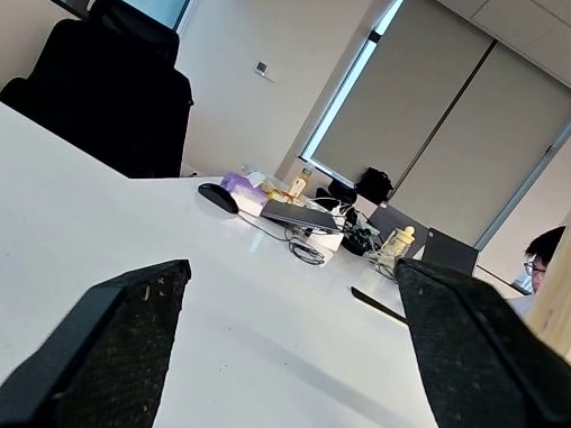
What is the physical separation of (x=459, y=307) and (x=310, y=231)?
3.104 feet

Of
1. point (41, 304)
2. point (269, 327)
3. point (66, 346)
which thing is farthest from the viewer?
point (269, 327)

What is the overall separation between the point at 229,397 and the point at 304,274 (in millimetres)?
411

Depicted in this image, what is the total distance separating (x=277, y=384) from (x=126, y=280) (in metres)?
0.251

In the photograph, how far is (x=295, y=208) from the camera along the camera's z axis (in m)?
1.100

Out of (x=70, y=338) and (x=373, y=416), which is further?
(x=373, y=416)

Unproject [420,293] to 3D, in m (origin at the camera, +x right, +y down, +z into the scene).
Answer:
(0.033, 0.020, 0.082)

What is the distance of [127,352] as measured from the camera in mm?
64

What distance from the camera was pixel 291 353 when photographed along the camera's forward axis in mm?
345

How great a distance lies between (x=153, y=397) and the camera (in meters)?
0.074

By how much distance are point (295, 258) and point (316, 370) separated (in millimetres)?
375

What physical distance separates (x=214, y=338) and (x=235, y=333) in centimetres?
3.4

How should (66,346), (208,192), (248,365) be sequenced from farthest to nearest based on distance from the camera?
(208,192)
(248,365)
(66,346)

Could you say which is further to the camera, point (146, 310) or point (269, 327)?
point (269, 327)

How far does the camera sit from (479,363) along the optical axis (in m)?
0.059

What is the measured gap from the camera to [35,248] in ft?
0.911

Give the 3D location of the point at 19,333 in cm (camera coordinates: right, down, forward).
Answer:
(-15.8, 7.1, 19.7)

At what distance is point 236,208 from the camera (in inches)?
30.19

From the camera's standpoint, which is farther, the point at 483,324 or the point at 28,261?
the point at 28,261

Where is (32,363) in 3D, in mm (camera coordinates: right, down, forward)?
(-39, 23, 51)

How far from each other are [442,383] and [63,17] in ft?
5.295

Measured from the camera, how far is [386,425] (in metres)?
0.319

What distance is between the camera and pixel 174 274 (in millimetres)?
89
